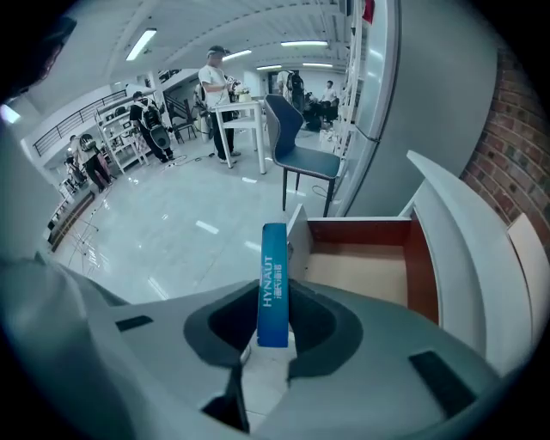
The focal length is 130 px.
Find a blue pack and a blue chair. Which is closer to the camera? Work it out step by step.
Blue pack: pixel (273, 284), depth ≈ 9.2 cm
Blue chair: pixel (308, 161), depth ≈ 78.5 cm
Compare the depths: 9.2 < 78.5
Closer: blue pack
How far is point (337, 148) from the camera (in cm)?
161.7
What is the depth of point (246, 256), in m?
0.80
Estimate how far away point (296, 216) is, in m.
0.31
